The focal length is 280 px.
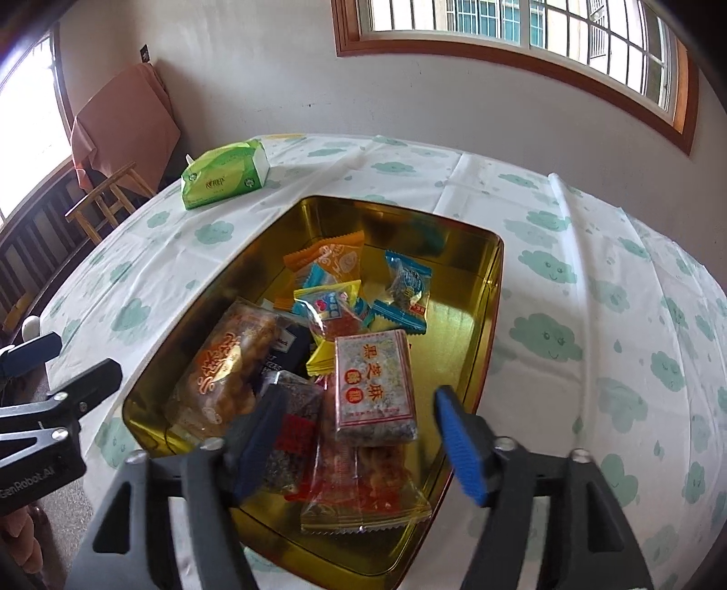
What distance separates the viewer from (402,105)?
92.1 cm

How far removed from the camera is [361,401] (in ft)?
0.36

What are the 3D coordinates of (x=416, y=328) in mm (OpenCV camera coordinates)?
(42, 11, 196)

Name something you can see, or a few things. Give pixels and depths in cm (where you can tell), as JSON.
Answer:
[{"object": "red wrapper", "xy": [364, 490], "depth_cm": 10.8}, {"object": "dark foil packet", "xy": [291, 436], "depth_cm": 12.3}, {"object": "gold tin", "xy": [493, 291]}, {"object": "sesame bar packet", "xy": [375, 386], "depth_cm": 11.3}]

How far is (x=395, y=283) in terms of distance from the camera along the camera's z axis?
8.05 inches

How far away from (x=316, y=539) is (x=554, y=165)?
4.114 feet

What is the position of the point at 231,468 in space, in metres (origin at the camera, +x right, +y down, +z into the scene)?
(-0.034, 0.042, 0.061)

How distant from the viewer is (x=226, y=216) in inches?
12.97

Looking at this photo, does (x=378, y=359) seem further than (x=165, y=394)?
No

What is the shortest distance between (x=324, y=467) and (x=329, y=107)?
1418mm

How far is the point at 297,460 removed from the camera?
12.0 centimetres

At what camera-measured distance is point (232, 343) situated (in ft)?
0.52

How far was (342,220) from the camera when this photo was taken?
9.66 inches

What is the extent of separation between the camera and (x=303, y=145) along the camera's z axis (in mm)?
499

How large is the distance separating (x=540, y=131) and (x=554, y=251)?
911 millimetres

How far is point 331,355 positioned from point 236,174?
1.116 feet

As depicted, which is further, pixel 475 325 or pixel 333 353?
pixel 475 325

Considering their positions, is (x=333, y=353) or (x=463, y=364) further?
(x=463, y=364)
